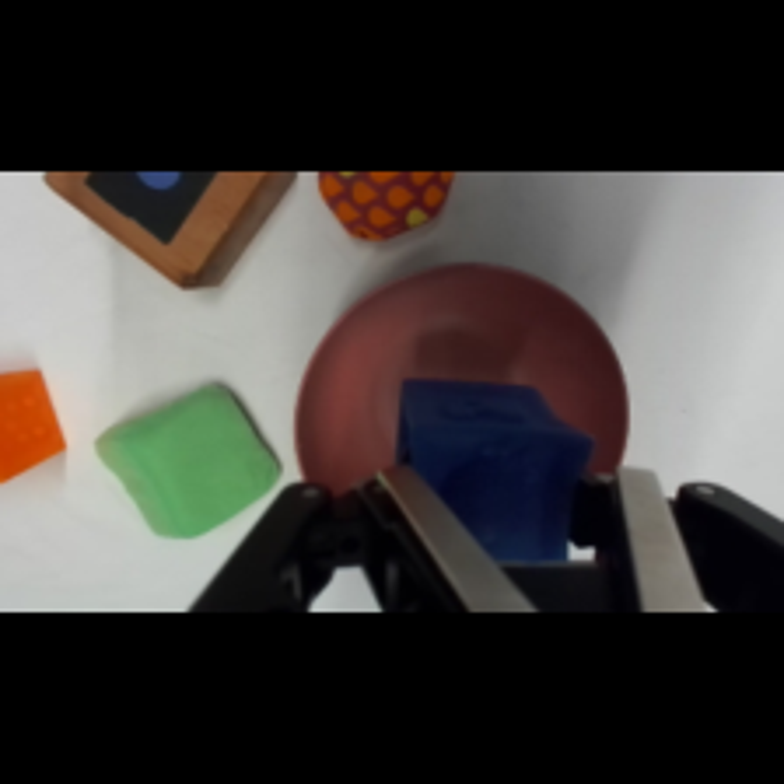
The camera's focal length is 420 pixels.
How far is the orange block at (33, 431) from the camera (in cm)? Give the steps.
Real size ≈ 6.2 cm
Edges: (33, 369), (33, 467)
Size in the image = 467 - 369 = 98 px
Depth = focal length × real size / size in the image = 420 × 6.2 / 98 = 26.6 cm
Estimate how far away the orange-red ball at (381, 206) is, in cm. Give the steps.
Real size ≈ 6.0 cm
Edges: (327, 206), (442, 206)
Size in the image = 442 - 327 = 115 px
Depth = focal length × real size / size in the image = 420 × 6.0 / 115 = 21.9 cm
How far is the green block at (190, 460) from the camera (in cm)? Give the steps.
Real size ≈ 8.0 cm
Edges: (158, 406), (226, 520)
Size in the image = √((226 - 158)² + (520 - 406)²) = 133 px
Depth = focal length × real size / size in the image = 420 × 8.0 / 133 = 25.3 cm
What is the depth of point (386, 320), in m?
0.248
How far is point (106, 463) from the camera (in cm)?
27.4
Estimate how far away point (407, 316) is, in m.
0.255
